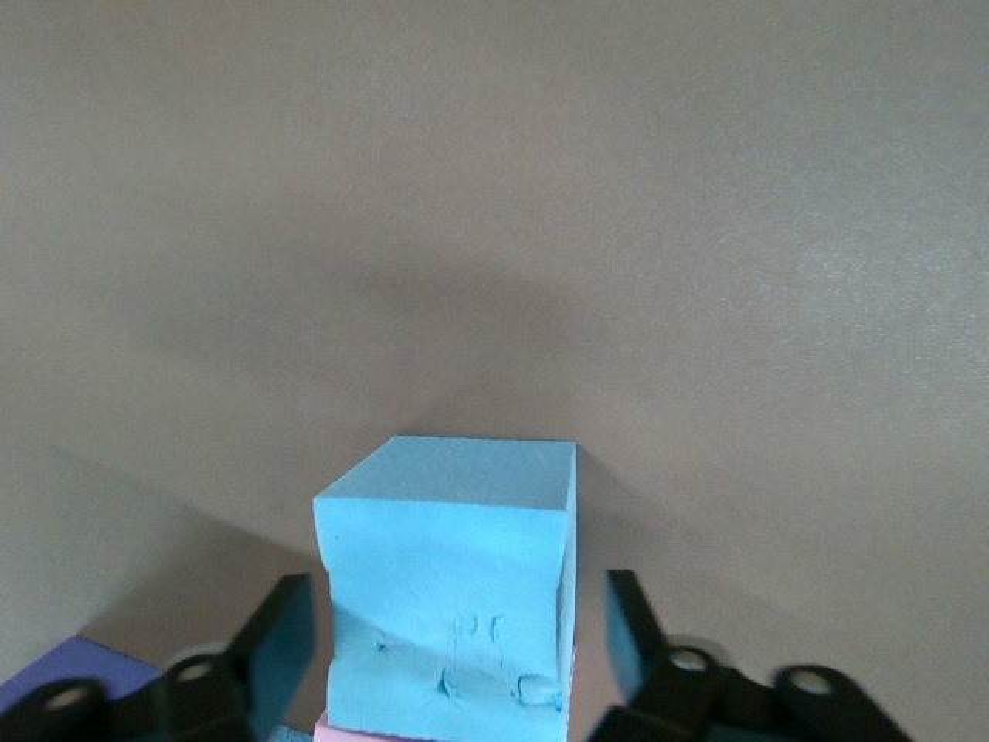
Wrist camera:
**Work out how the tool tip must move in its own frame to touch the purple block near <78, 657>.**
It's 14.4 cm left, 5.1 cm down and 5.1 cm forward.

**Say the depth of the light blue block near <448, 534>.**
It's roughly 13.3 cm from the lens.

**Tell me the horizontal and vertical moves to align the end effector with the light blue block near <448, 534>.**
Correction is 0.0 cm left and 2.8 cm up.

